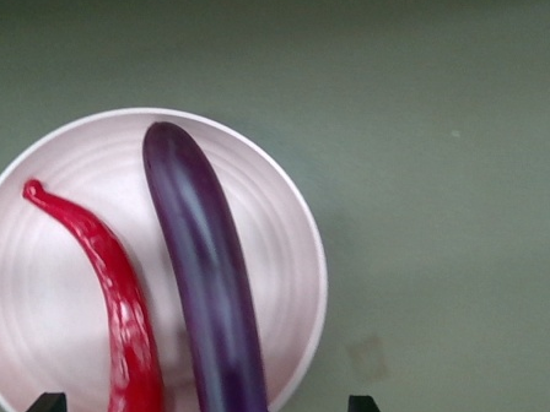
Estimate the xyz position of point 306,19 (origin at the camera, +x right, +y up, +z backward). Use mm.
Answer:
(19, 117, -305)

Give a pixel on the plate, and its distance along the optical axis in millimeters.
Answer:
[27,294], 260 millimeters

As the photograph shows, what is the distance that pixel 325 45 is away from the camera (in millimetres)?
307

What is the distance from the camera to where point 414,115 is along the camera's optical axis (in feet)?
1.04

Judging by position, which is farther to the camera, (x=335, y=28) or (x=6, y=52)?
(x=335, y=28)

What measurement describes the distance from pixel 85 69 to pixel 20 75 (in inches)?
1.47

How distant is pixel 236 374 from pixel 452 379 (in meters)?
0.17

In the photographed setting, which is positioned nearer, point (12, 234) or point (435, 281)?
point (12, 234)

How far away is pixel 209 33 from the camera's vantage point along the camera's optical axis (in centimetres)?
29.3

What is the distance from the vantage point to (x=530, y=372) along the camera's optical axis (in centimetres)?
33.0

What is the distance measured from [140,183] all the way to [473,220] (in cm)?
21.6

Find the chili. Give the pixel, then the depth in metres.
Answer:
(119, 318), 0.261 metres

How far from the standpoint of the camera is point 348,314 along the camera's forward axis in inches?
12.00

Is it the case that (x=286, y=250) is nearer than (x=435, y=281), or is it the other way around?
(x=286, y=250)

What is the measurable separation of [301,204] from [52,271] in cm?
14.9

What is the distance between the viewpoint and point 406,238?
0.31 meters

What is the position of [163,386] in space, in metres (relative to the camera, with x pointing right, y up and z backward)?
(-0.064, -0.105, -0.267)

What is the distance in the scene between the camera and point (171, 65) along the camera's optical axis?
0.943 ft

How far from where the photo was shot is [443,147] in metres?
0.32
